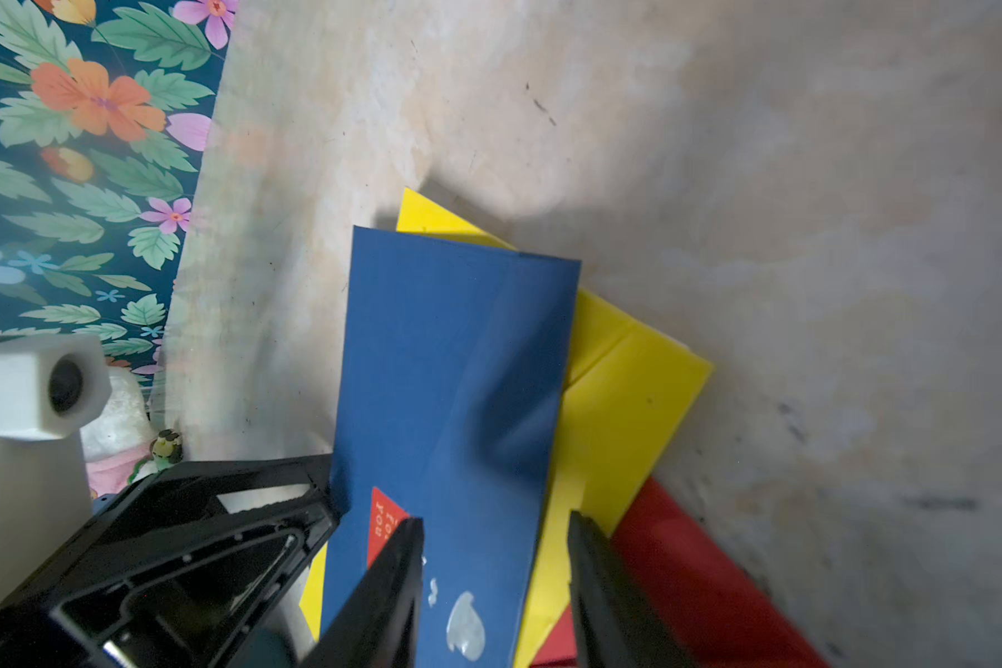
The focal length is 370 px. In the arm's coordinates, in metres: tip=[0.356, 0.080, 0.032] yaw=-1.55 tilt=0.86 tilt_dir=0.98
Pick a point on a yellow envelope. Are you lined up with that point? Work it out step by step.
Yellow envelope: at (636, 377)
Where the gripper would land if lowered straight down: (498, 530)
Gap right in the image ≈ 0.033 m
Gap up in the image ≈ 0.040 m
Image right, in the arm's axes = (cos(yaw), sin(yaw)) = (cos(-1.55), sin(-1.55)) = (0.021, -1.000)
Image up, in the arm's axes = (-sin(yaw), cos(yaw)) = (1.000, 0.021)
Move = gap right × image right + gap up × image up = 0.033 × (0.021, -1.000) + 0.040 × (1.000, 0.021) = (0.041, -0.032) m
New position = tip + move = (0.356, 0.080) + (0.041, -0.032) = (0.397, 0.048) m
Distance to move = √(0.041² + (-0.032)²) = 0.052 m
Lined up (within 0.02 m)? 0.052 ≥ 0.02, so no
